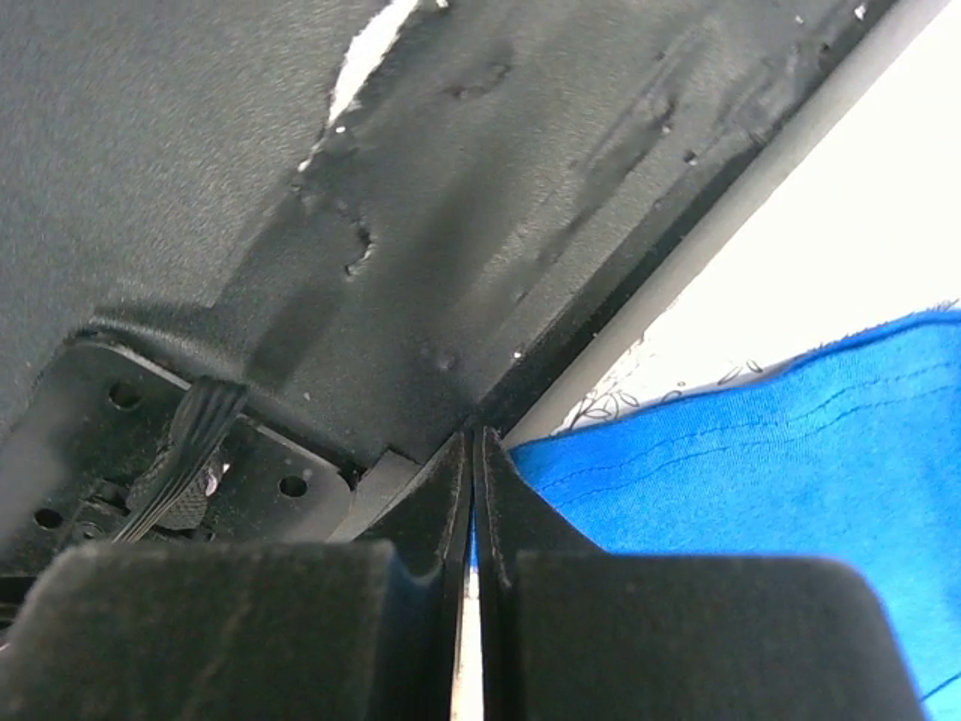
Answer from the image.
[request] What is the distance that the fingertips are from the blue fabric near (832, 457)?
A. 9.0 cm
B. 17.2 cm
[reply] A
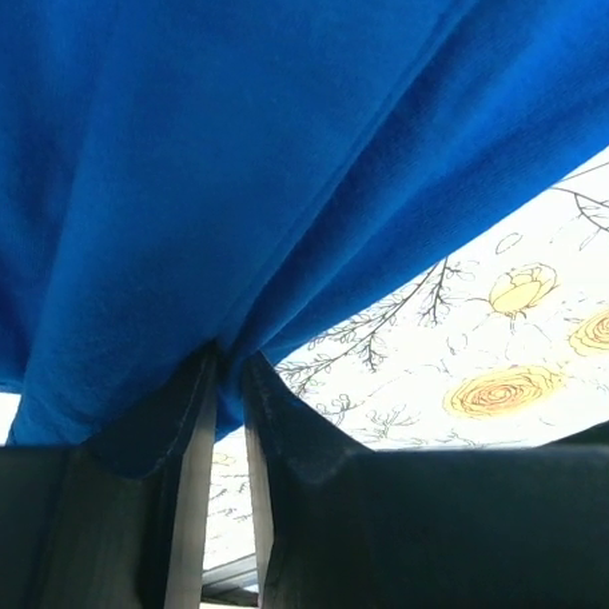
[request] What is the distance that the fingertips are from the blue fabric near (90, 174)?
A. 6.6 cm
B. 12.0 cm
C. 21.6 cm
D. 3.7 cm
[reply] A
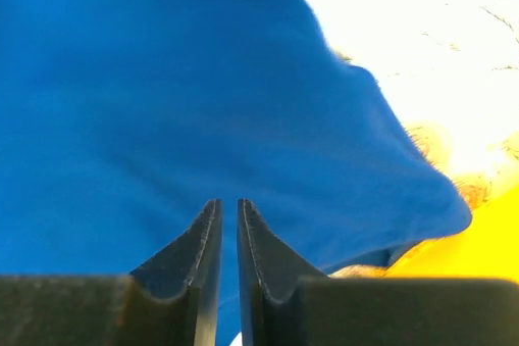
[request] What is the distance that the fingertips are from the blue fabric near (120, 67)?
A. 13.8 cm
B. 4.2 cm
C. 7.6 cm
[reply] C
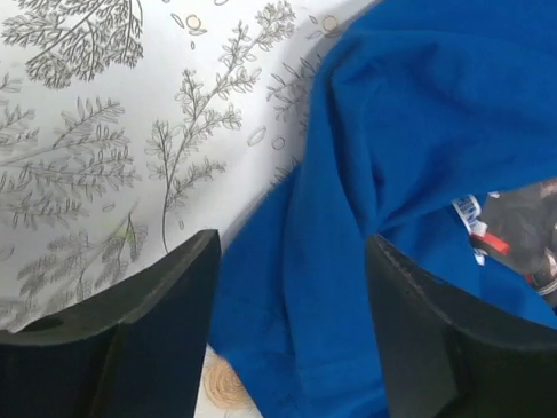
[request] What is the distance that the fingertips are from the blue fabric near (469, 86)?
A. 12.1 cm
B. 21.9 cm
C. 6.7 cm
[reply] A
